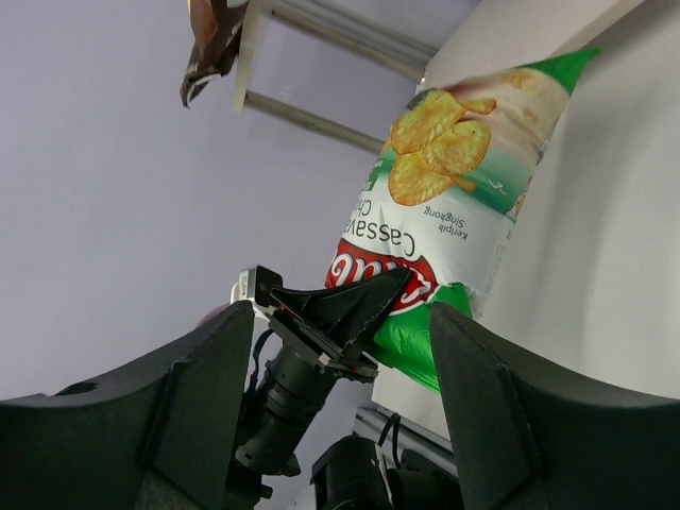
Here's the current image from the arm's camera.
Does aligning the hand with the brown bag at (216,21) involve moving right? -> Nope.
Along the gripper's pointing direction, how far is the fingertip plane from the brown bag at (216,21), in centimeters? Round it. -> 34 cm.
